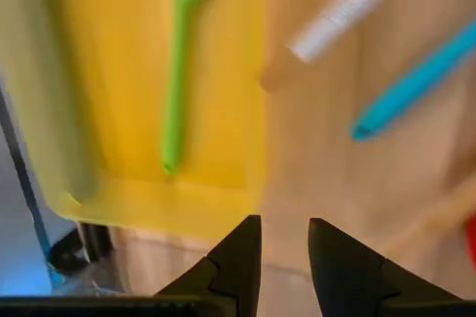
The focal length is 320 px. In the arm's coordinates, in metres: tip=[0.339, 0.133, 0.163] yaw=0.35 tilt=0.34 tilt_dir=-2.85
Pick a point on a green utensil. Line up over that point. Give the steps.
Green utensil: at (176, 83)
Going straight down, the gripper lands at: (340, 145)
Gap right in the image ≈ -0.131 m
Gap up in the image ≈ 0.046 m
Image right, in the arm's axes = (cos(yaw), sin(yaw)) = (cos(0.35), sin(0.35)) = (0.939, 0.343)
Image up, in the arm's axes = (-sin(yaw), cos(yaw)) = (-0.343, 0.939)
Move = gap right * image right + gap up * image up = -0.131 * (0.939, 0.343) + 0.046 * (-0.343, 0.939) = (-0.139, -0.002) m
Target = tip + move = (0.339, 0.133) + (-0.139, -0.002) = (0.200, 0.131) m
Length of the move = sqrt((-0.139)^2 + (-0.002)^2) = 0.139 m
Already lined up (within 0.02 m)? 0.139 >= 0.02, so no
